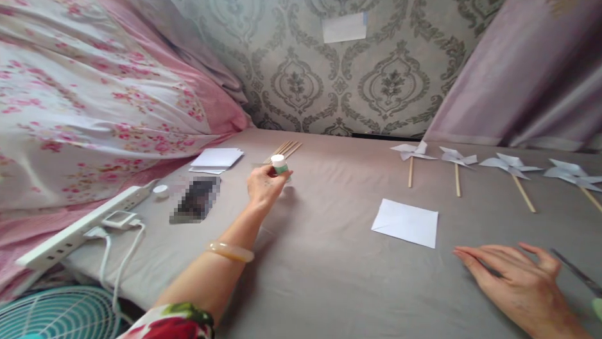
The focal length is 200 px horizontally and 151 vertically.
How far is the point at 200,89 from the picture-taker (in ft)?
2.200

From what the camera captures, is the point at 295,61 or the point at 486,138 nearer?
the point at 486,138

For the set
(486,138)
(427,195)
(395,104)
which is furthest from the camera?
(395,104)

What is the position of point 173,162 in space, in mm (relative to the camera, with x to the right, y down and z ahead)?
(-417, -30, 694)

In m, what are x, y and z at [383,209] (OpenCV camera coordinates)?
(0.168, 0.108, 0.413)

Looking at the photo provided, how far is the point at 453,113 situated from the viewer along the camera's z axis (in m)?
0.570

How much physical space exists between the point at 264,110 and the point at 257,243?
79.0cm

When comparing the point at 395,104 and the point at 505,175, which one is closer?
the point at 505,175

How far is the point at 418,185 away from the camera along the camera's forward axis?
470 mm

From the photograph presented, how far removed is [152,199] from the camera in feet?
1.725

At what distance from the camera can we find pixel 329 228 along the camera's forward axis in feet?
1.268

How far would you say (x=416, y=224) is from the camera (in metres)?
0.378

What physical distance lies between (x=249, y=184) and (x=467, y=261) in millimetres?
369

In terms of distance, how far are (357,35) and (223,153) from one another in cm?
61.6

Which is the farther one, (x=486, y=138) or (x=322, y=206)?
(x=486, y=138)

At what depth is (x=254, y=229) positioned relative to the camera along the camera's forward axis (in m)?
0.336

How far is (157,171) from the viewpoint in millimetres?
661

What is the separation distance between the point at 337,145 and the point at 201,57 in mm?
635

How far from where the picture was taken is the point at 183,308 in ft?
0.759

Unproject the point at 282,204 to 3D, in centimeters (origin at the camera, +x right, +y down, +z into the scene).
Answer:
(-3.9, 10.1, 45.5)

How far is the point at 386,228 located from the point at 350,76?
647 millimetres

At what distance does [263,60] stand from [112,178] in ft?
2.278

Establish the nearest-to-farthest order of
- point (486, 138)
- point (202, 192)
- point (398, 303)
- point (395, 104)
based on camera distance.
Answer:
1. point (398, 303)
2. point (202, 192)
3. point (486, 138)
4. point (395, 104)
